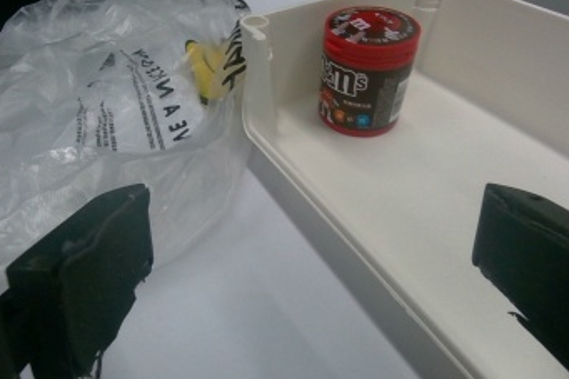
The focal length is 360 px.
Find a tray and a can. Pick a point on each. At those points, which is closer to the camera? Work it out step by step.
Tray: pixel (513, 85), depth ≈ 28.3 cm
Can: pixel (366, 70), depth ≈ 23.5 cm
Compare the depths: 23.5 < 28.3
Answer: can
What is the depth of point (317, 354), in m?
0.173
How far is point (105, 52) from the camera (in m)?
0.313
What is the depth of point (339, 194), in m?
0.239
